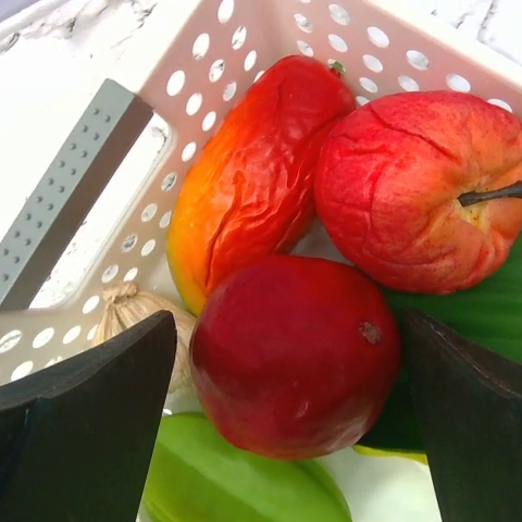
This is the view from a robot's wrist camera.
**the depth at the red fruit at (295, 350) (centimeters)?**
Seen from the camera, the red fruit at (295, 350) lies at a depth of 11.7 centimeters.

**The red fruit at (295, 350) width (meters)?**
The true width of the red fruit at (295, 350) is 0.065 meters.

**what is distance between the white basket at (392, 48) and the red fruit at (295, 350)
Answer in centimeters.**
Measured point to point, the white basket at (392, 48) and the red fruit at (295, 350) are 9.8 centimeters apart.

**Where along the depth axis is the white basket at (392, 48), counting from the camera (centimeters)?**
From the lens, the white basket at (392, 48) is about 13.4 centimeters away.

